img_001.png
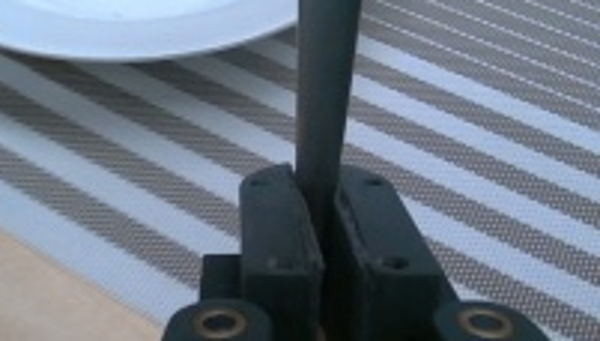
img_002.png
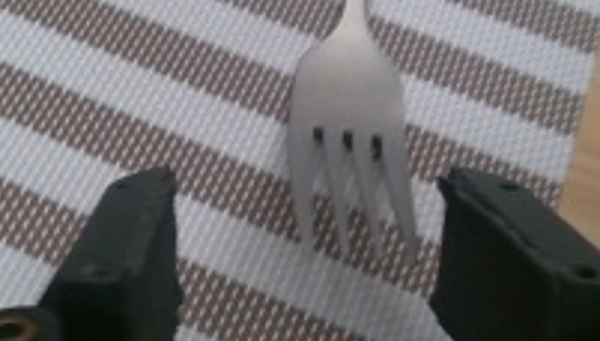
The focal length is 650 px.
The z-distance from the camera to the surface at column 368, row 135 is 13.4 cm.
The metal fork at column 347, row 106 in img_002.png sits 13.7 cm from the camera.
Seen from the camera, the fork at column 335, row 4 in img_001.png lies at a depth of 7.3 cm.
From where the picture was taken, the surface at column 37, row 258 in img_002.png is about 11.8 cm away.
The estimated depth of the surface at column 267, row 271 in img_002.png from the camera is 12.2 cm.
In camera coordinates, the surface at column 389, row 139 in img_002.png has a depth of 13.4 cm.
